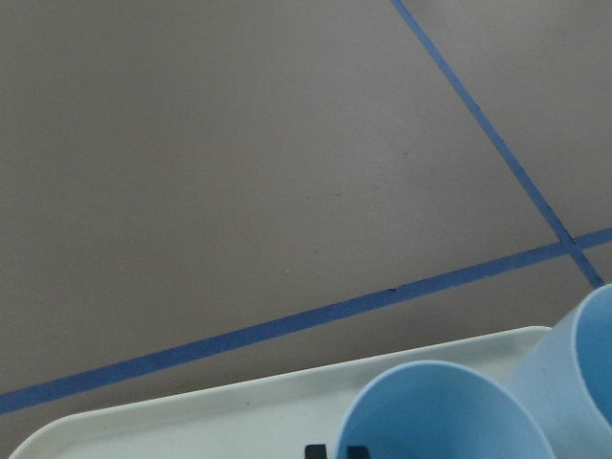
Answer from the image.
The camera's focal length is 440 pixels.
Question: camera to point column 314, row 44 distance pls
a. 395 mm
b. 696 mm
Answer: a

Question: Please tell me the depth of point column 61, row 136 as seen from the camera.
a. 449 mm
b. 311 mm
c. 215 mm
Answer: b

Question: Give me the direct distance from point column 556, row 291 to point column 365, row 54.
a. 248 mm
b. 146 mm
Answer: a

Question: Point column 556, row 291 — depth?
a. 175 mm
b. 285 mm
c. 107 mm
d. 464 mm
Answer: b

